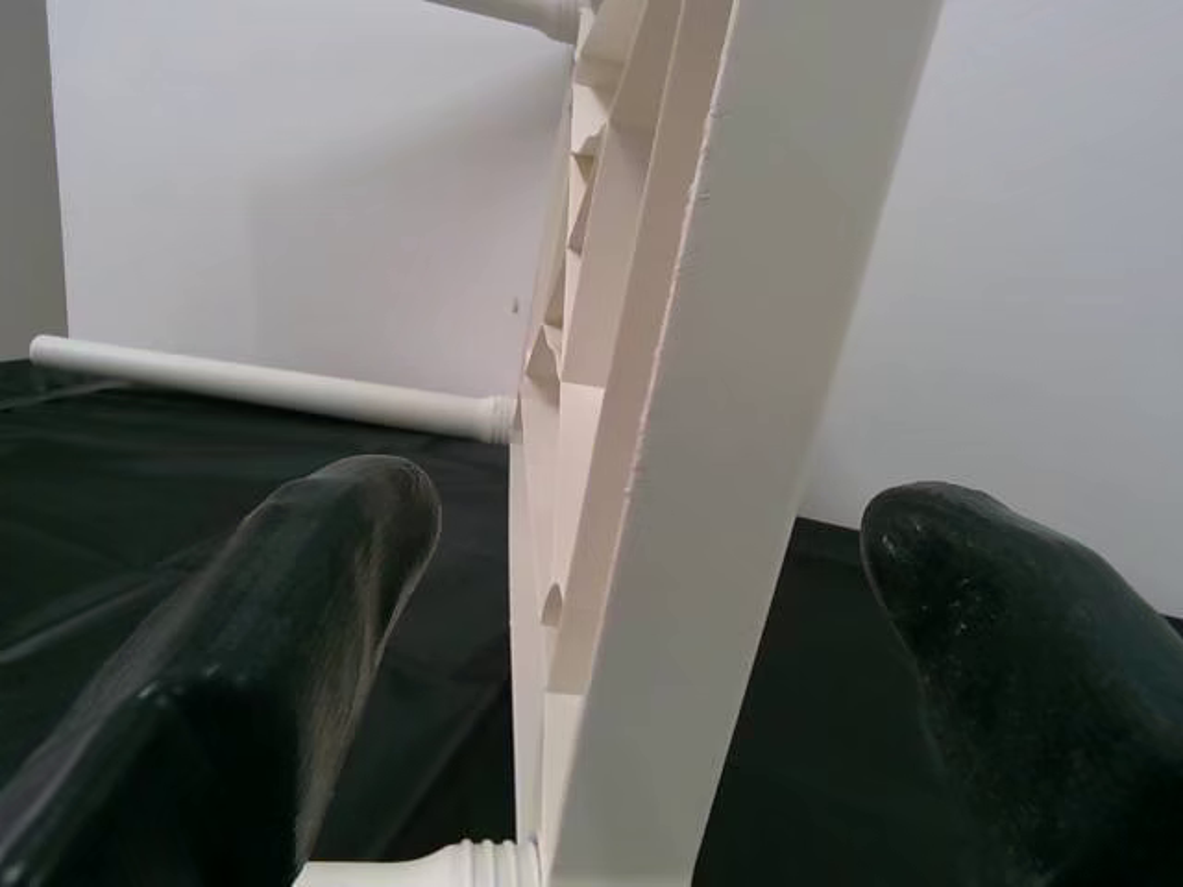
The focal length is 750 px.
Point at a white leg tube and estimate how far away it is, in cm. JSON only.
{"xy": [342, 398], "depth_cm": 60.9}
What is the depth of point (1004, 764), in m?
0.070
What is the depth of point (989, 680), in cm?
7.3
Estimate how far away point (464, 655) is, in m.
0.350
